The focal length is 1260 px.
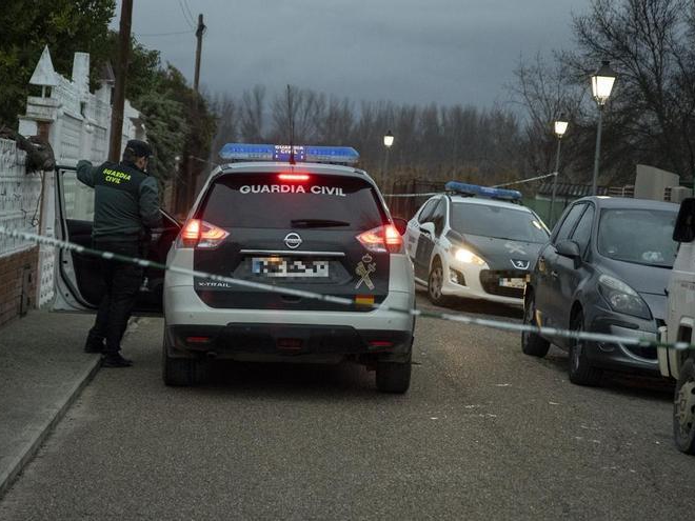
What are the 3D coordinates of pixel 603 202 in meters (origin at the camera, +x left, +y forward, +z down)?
(-2.51, 12.33, -0.57)

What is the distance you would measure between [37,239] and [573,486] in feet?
10.4

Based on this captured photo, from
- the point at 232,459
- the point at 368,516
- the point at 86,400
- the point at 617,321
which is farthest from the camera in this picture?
the point at 617,321

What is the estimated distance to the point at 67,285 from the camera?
1080 cm

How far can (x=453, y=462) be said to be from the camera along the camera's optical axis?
292 inches

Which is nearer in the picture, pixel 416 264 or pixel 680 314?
pixel 680 314

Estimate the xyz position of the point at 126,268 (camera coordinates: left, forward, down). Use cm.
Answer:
(181, 1042, 7)

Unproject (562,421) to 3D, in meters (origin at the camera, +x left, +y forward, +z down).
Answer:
(-1.57, 9.17, 1.17)

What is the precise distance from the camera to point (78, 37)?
27884 millimetres

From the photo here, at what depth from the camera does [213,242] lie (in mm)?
9056

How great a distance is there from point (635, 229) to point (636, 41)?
1144 inches

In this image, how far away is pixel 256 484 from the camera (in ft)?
21.8

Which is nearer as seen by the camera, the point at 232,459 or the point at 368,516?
the point at 368,516

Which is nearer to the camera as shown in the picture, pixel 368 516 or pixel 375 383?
pixel 368 516

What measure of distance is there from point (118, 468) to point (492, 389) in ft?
14.3

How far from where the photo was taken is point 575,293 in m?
11.6

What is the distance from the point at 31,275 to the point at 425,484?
770cm

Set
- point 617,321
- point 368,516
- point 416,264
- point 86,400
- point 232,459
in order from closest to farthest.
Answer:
point 368,516
point 232,459
point 86,400
point 617,321
point 416,264

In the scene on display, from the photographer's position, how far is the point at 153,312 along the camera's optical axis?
10857mm

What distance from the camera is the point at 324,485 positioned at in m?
6.68

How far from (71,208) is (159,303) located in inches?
171

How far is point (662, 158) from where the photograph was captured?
38999 millimetres

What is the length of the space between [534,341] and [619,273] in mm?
2201
